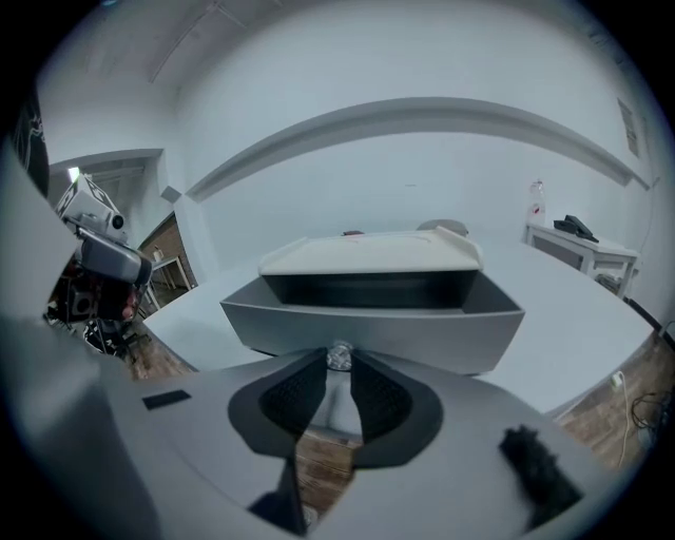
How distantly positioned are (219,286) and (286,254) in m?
0.280

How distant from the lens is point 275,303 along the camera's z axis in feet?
0.659

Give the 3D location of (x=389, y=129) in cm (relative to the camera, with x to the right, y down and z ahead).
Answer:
(30.5, -84.4, 74.4)

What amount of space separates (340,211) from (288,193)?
1.390ft

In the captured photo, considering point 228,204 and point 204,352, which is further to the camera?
point 228,204

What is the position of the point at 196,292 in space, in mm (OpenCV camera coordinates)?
(-378, 61, 339)

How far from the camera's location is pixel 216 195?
4.290 feet

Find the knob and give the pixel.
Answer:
[338,358]

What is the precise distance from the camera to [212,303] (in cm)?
27.8

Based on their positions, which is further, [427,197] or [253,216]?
[253,216]

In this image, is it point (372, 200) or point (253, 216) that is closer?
point (372, 200)

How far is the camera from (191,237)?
149.5 centimetres

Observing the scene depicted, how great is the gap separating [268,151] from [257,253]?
894mm

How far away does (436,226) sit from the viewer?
0.421m

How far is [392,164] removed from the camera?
2.719 feet

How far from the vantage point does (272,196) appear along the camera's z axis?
1133 mm

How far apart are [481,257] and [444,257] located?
0.033m

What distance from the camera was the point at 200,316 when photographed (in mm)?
231
